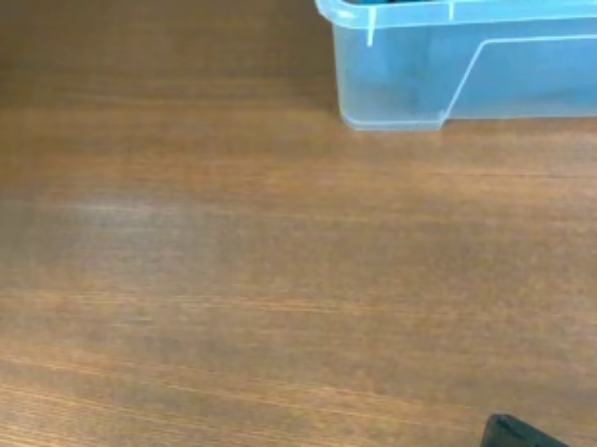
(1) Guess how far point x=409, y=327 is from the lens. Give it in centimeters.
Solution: 42.0 centimeters.
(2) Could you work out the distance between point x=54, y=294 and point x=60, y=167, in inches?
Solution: 4.4 inches.
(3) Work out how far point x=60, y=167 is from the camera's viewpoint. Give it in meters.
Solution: 0.485 meters.
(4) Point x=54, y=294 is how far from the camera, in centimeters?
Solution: 43.4 centimeters.
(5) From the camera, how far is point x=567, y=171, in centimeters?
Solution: 46.9 centimeters.
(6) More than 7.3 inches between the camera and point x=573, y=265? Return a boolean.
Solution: True
